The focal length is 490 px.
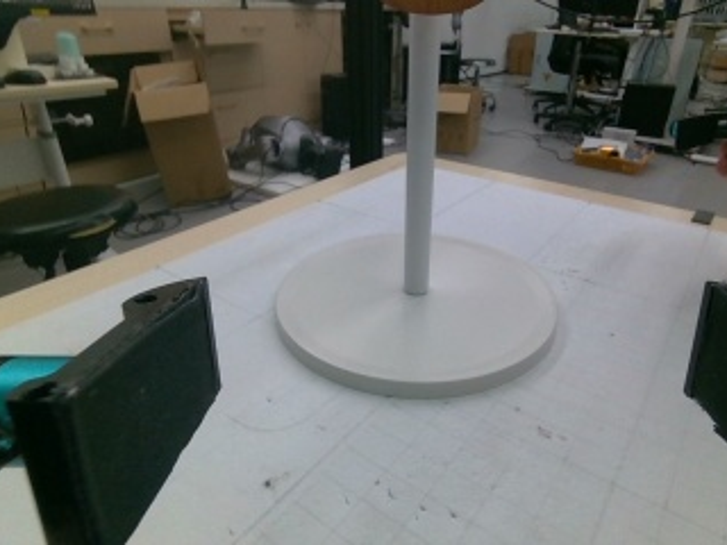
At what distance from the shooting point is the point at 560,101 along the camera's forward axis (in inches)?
172.44

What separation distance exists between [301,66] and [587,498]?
10.985 feet

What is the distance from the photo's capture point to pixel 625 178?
2649mm

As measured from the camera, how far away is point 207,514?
0.229m

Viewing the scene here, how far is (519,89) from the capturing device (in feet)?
16.544

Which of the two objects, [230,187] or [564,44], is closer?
[230,187]

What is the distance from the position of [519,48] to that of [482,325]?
17.438ft

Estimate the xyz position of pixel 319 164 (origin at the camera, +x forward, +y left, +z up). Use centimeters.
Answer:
(254.5, 22.2, 55.1)

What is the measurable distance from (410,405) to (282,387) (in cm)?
7.8

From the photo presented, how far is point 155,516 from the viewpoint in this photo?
0.229 m

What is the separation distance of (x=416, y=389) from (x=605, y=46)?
4253 millimetres

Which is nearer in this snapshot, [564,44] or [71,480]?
[71,480]

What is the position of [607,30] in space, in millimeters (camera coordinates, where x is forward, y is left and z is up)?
(3395, -1753, 1741)

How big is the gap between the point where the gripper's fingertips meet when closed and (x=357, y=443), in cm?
17.2

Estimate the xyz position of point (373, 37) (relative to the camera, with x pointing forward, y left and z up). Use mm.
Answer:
(1514, -33, 723)

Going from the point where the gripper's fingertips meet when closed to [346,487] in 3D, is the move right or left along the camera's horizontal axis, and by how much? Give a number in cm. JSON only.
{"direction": "left", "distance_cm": 2.7}

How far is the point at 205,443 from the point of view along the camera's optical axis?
0.871ft

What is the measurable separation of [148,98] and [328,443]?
2060 mm

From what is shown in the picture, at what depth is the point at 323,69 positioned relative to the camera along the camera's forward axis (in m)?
3.355

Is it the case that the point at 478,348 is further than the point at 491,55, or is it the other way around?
the point at 491,55

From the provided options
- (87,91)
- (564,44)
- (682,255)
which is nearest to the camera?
(682,255)

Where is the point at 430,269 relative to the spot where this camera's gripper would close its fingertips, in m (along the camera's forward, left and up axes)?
(0.293, -0.037, 0.010)

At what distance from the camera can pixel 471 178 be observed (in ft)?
2.123

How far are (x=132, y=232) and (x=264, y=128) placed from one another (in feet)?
2.973

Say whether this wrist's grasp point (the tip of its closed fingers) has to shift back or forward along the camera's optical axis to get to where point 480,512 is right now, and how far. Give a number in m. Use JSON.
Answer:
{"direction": "forward", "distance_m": 0.110}

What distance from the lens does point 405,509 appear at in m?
0.226

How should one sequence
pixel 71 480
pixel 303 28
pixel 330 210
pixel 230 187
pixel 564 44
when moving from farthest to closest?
1. pixel 564 44
2. pixel 303 28
3. pixel 230 187
4. pixel 330 210
5. pixel 71 480
